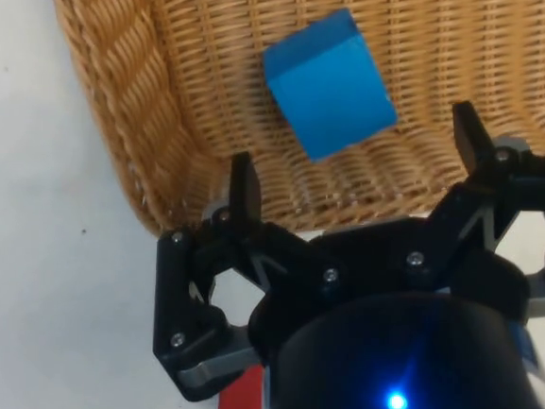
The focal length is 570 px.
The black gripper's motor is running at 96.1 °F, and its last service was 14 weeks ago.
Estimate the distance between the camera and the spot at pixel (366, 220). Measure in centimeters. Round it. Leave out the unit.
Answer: 31
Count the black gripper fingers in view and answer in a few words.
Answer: Two fingers
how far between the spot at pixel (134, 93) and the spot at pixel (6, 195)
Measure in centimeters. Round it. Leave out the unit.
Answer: 14
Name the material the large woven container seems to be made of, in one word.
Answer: Wicker
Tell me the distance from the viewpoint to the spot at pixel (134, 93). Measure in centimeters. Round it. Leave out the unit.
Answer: 29
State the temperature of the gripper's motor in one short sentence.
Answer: The gripper's motor is running at 96.1 °F.
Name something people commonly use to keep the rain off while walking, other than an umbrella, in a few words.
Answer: A raincoat
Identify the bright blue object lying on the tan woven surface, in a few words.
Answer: A blue cube
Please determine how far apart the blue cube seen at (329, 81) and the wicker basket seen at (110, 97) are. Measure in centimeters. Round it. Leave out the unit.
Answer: 10
